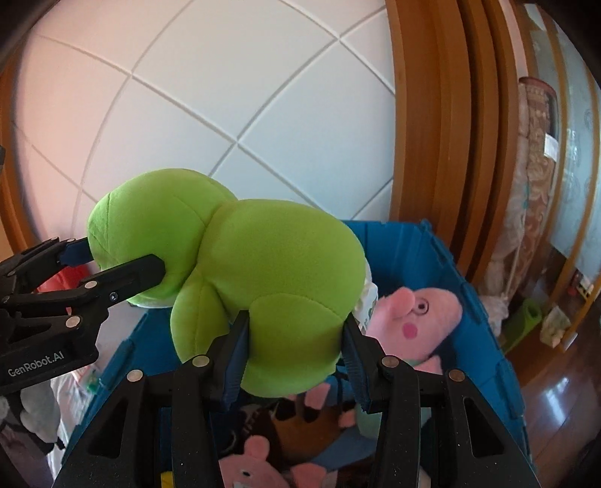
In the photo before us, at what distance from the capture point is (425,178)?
1.761ft

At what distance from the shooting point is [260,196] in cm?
63.9

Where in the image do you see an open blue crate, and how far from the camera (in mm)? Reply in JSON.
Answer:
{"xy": [473, 300], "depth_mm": 208}

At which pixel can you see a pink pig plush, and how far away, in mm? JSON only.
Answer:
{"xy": [421, 319], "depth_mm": 215}

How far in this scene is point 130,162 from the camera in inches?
20.45

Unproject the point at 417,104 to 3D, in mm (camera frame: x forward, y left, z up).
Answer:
(423, -302, 376)

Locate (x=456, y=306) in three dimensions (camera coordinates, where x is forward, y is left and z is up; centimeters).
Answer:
(21.3, -18.2, -5.7)

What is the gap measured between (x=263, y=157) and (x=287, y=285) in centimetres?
55.9

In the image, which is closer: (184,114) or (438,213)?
(184,114)

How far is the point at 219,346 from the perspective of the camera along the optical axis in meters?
0.086

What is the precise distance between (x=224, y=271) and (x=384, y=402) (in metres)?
0.091

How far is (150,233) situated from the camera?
106mm

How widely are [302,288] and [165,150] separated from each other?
64.0 cm

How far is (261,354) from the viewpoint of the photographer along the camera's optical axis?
0.335ft

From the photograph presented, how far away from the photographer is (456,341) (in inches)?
8.85

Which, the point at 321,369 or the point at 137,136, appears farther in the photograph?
the point at 137,136

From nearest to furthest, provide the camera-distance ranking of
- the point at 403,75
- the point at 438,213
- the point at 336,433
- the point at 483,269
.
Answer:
the point at 336,433
the point at 403,75
the point at 438,213
the point at 483,269

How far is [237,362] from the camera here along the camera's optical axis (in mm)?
84

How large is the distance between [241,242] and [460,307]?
24.9 cm
